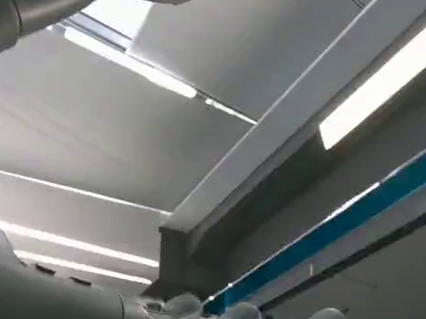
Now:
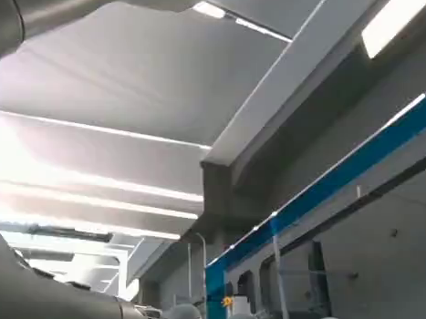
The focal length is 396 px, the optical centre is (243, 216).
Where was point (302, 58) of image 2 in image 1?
[266, 139]
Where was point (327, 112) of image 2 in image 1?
[285, 191]
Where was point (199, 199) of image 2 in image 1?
[154, 264]
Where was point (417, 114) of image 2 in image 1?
[366, 203]
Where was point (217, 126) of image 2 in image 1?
[180, 193]
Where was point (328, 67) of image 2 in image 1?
[289, 151]
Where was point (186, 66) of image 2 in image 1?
[155, 136]
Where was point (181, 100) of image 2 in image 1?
[147, 166]
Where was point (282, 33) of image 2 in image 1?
[248, 115]
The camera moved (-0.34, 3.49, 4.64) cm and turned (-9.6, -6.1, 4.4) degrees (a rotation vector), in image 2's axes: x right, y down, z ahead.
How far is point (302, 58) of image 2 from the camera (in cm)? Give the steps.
In image 1: (266, 139)
Lens distortion: small
Without the rotation = (266, 139) rotated by (9.6, 6.1, -4.4) degrees = (302, 62)
Parallax in y = 62 - 58 = 4 px, too small to triangulate
Estimated depth ~ 359.6 cm
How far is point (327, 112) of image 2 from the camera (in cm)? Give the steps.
In image 1: (285, 191)
Lens distortion: small
Without the rotation = (285, 191) rotated by (9.6, 6.1, -4.4) degrees = (325, 117)
Parallax in y = 117 - 112 = 5 px, too small to triangulate
Estimated depth ~ 387.7 cm
